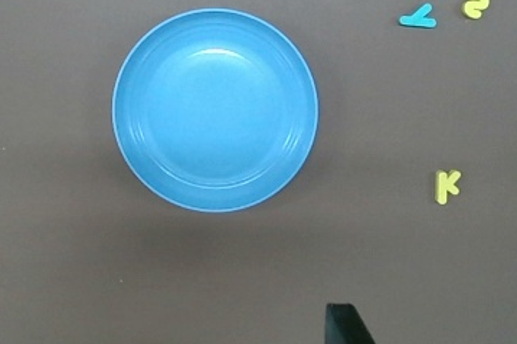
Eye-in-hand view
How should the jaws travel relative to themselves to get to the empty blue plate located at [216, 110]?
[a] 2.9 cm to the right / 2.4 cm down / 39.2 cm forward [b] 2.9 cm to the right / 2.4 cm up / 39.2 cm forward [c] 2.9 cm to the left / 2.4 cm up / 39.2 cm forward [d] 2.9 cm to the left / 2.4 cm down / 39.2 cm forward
[b]
